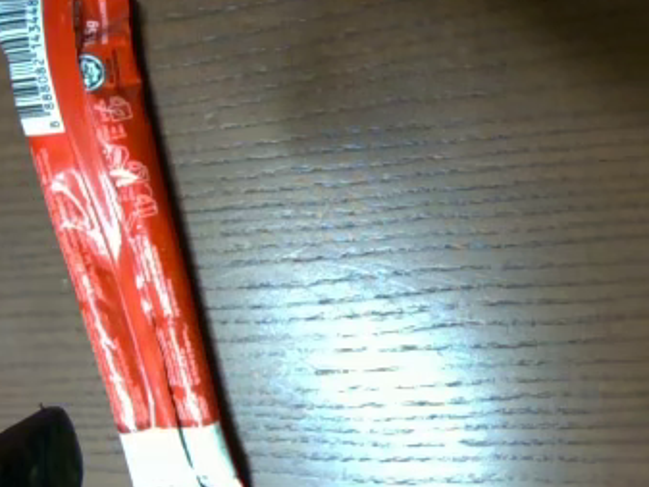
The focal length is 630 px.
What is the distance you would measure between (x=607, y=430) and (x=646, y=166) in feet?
0.234

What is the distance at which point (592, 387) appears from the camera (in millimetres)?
156

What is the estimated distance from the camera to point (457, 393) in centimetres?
16.5

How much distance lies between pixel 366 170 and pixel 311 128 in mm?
16

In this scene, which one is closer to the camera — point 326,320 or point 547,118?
point 547,118

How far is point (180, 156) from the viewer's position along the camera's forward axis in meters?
0.156

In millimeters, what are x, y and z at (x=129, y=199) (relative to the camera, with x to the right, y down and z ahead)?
(-45, -11, 151)

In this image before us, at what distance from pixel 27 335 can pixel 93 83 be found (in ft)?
0.267

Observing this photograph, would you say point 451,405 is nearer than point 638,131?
No

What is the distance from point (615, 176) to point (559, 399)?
61mm

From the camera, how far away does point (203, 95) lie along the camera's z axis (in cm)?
15.0

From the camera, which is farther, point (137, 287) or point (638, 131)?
point (137, 287)

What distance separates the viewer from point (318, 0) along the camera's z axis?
13.7 centimetres

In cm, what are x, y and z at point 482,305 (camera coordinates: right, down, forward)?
(4.0, 1.5, 15.4)

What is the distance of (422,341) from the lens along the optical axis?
0.529 feet

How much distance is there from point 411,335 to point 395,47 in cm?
7.2

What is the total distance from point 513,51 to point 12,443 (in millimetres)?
116

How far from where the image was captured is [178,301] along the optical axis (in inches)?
6.35

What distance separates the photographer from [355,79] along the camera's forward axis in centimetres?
14.1

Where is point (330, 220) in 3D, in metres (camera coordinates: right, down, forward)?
(0.002, -0.006, 0.154)

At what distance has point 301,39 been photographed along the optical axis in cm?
14.1
